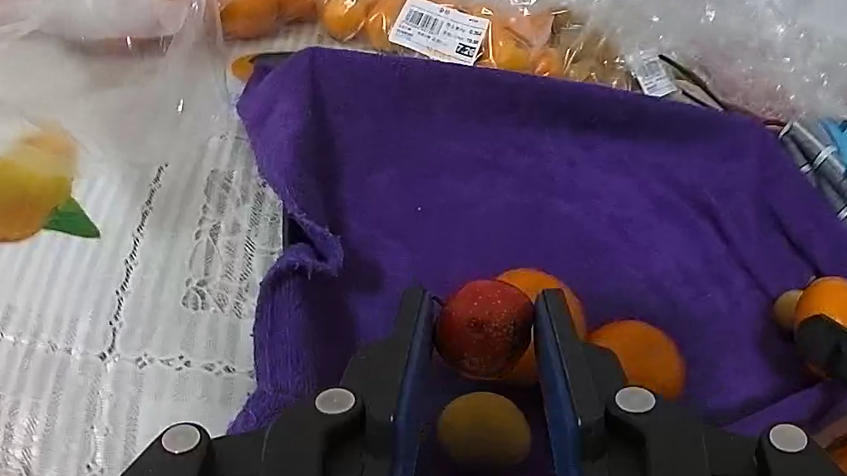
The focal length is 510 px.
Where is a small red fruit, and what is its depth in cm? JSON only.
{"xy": [483, 330], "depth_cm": 11.1}
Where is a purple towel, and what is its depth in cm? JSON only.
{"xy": [437, 176], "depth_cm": 24.2}
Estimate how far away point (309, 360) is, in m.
0.122
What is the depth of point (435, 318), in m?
0.125
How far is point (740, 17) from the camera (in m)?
0.432
